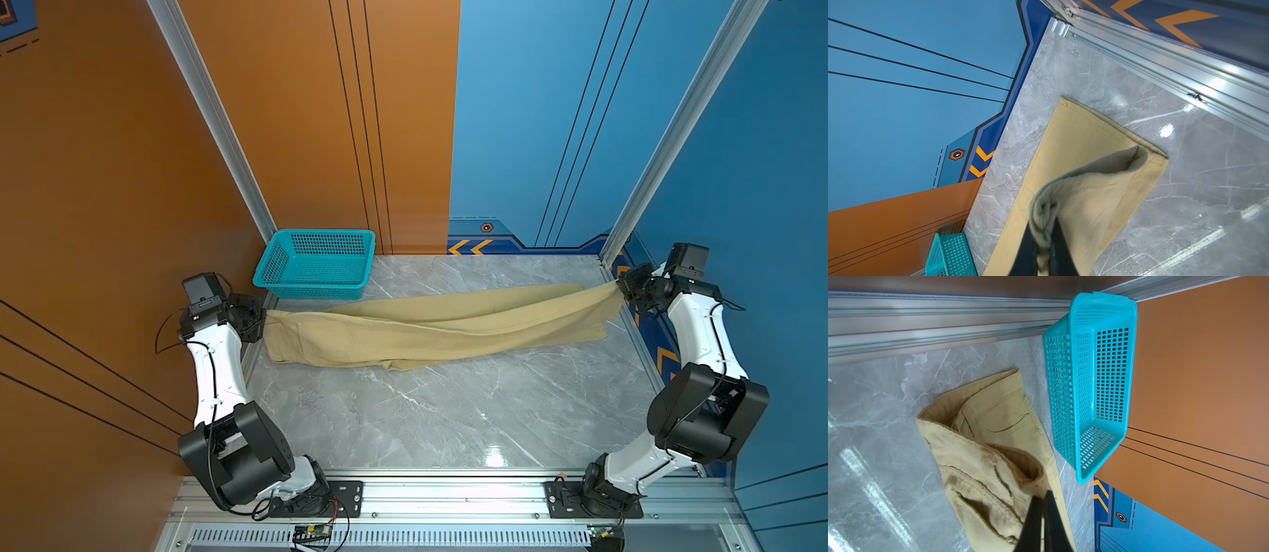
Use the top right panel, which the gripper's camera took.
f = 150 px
Input: How far away does the spot at pixel (1219, 237) sit from the point where this was shot? No need to be exact. Tell me briefly.
Output: Maybe 19cm.
Input: Estimate, in the real 3D scene, the distance from the bunched leg cuff seen at (1043, 215) to the spot at pixel (1157, 133). No need to be exact. Tell me briefly.
Output: Somewhere around 23cm.
Input: Taking depth into account, what's the distance between the spot at pixel (998, 264) and the spot at pixel (1153, 80)? No need to be exact. Tell me briefly.
Output: Looks like 65cm.
